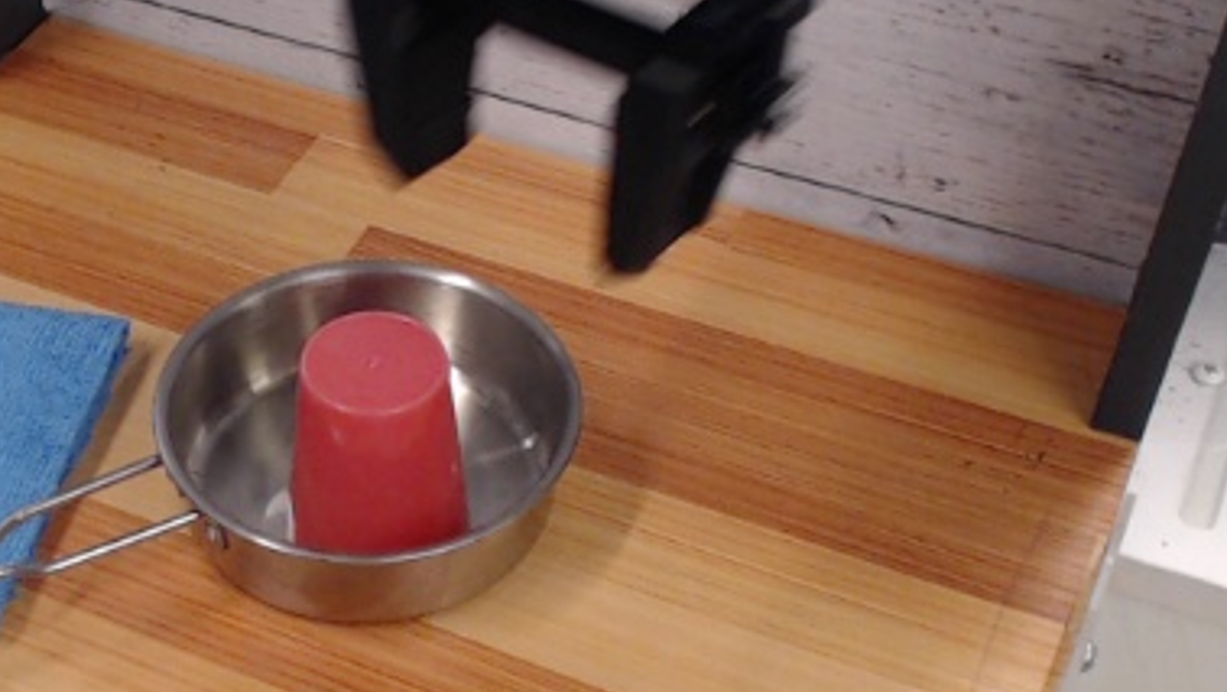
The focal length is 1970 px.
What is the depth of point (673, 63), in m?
0.35
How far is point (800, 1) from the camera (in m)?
0.34
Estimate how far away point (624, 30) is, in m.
0.36
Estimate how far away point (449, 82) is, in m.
0.41
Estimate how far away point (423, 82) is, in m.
0.40
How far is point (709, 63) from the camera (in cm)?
34.9
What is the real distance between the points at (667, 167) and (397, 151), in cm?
6.9
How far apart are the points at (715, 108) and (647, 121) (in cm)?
1.3
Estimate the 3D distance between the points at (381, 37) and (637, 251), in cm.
6.7
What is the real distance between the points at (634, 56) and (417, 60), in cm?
5.3
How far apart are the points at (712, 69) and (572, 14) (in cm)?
3.3
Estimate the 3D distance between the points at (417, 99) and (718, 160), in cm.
6.4
